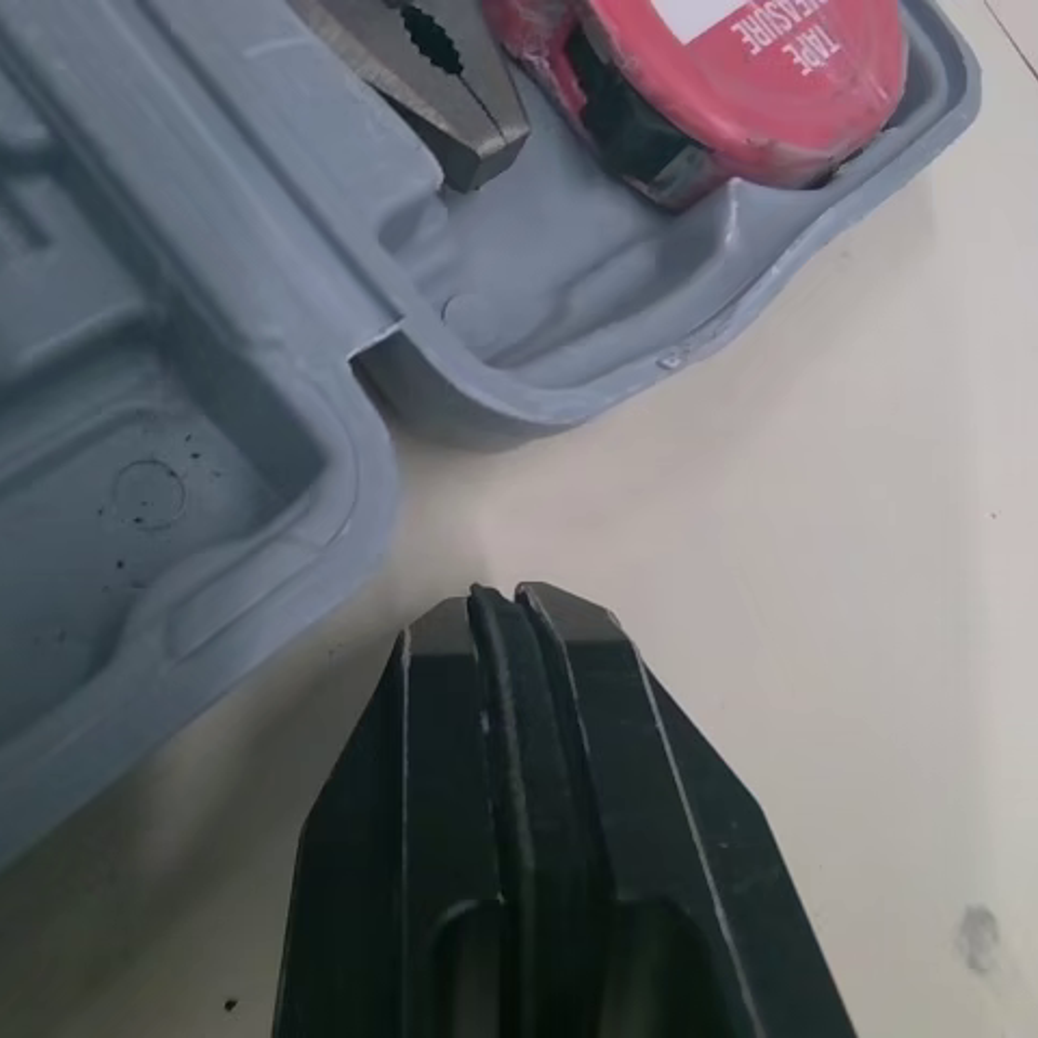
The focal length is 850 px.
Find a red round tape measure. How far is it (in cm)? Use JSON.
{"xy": [690, 96], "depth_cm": 11.2}
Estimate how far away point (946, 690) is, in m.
0.133
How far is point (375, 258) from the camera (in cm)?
8.9
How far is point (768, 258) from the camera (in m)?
0.112
